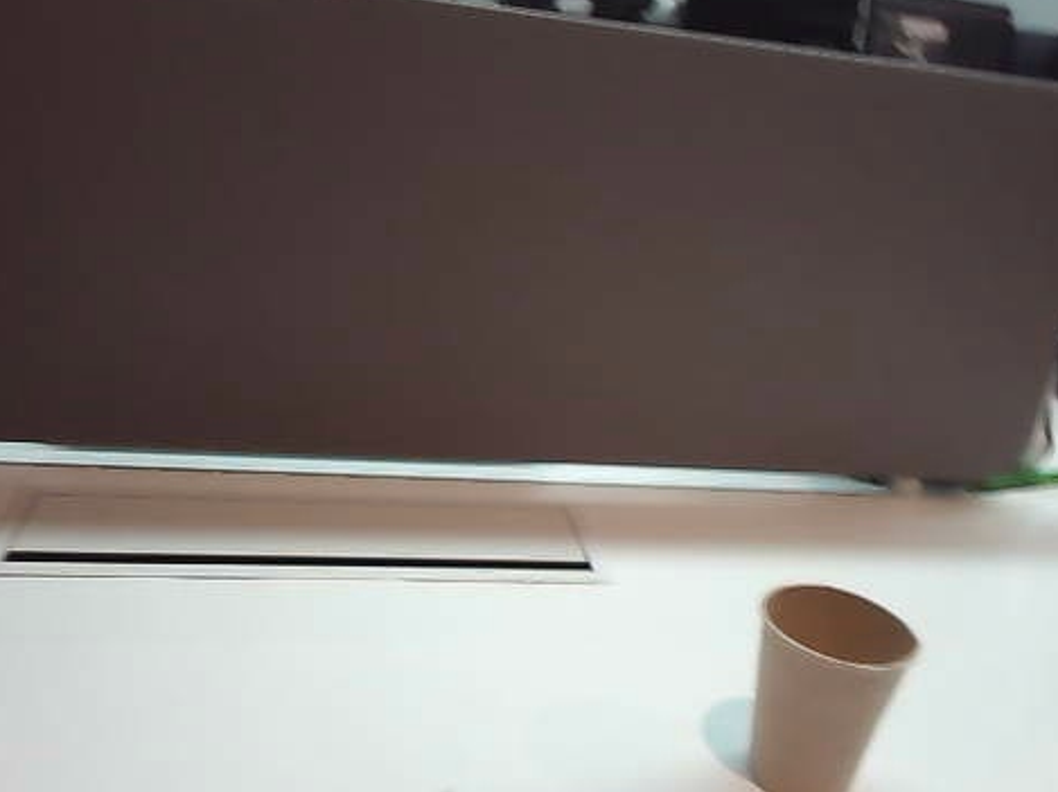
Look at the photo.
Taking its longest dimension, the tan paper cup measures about 10.8 cm.
